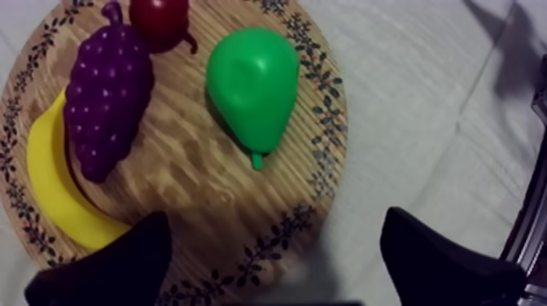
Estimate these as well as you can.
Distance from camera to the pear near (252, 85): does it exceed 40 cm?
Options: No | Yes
No
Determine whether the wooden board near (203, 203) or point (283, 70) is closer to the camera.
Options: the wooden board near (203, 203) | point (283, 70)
point (283, 70)
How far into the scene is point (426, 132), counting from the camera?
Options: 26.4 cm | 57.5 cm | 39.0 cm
26.4 cm
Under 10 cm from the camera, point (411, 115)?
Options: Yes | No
No
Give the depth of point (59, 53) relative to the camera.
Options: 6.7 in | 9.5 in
9.5 in
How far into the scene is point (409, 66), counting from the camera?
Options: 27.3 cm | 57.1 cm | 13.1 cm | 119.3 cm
27.3 cm
